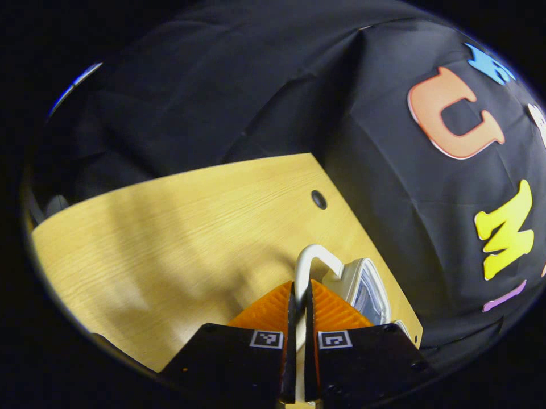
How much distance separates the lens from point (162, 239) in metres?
0.18

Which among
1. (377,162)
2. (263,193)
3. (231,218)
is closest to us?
(231,218)

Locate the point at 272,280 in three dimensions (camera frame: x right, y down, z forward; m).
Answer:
(-0.004, 0.120, 0.231)

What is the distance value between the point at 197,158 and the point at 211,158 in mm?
55

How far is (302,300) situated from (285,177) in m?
0.31

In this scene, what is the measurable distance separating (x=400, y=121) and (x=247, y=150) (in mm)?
496

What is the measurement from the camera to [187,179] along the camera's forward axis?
0.783 feet

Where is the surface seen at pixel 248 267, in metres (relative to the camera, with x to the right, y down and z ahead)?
(-0.034, 0.093, 0.224)

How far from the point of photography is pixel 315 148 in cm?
50.2

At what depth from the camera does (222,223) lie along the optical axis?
0.780 feet

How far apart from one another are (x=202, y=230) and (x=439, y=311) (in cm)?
87.1

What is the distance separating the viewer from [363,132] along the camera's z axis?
0.39 m

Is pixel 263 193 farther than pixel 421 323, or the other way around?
pixel 421 323

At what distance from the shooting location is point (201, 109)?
1.464ft

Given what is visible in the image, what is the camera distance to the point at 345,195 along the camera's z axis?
0.49 metres

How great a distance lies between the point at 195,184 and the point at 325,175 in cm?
37.7

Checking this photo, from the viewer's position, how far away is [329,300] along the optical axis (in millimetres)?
100

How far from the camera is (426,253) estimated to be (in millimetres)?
375

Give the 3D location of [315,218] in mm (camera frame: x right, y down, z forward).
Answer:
(89, 35, 371)

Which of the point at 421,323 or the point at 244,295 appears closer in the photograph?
the point at 244,295

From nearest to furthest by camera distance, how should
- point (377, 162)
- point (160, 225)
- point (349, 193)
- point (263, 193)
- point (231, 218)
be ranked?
point (160, 225)
point (231, 218)
point (263, 193)
point (377, 162)
point (349, 193)

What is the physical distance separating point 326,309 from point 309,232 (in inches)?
9.92
